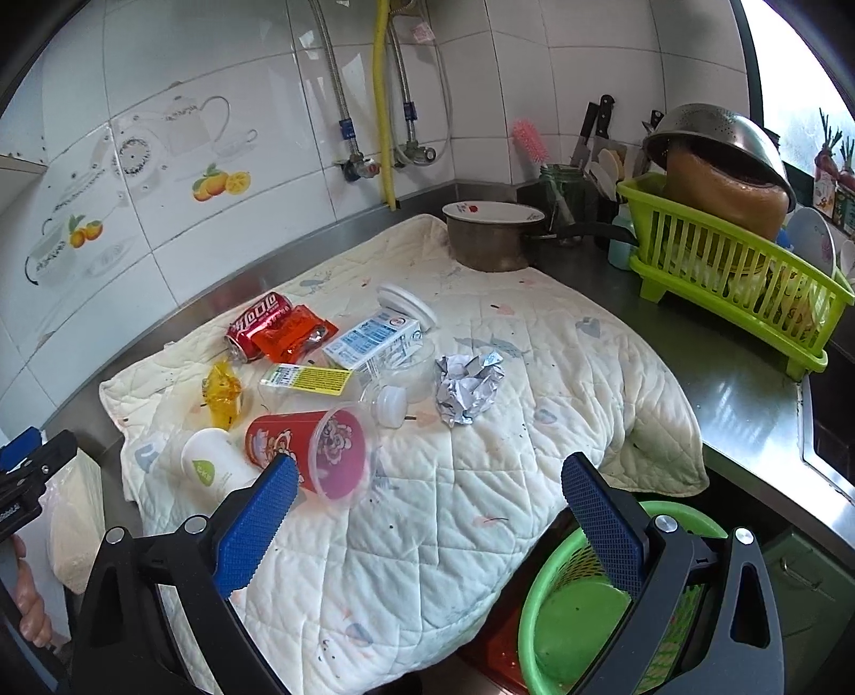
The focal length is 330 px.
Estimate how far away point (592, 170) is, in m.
0.526
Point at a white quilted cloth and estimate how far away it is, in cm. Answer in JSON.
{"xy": [360, 597], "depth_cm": 20.7}
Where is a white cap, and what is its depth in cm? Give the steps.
Location: (390, 406)
Opposite edges: (386, 427), (394, 386)
Size in pixels = sqrt((394 - 386)^2 + (427 - 386)^2) = 42 px
Real size: about 4.0 cm
Distance from the camera = focal length * real size / size in pixels = 330 * 4.0 / 42 = 31.4 cm
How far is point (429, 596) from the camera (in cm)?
20.5
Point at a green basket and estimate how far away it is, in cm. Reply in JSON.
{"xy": [693, 254], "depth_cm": 33.1}
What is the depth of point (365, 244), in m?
0.600
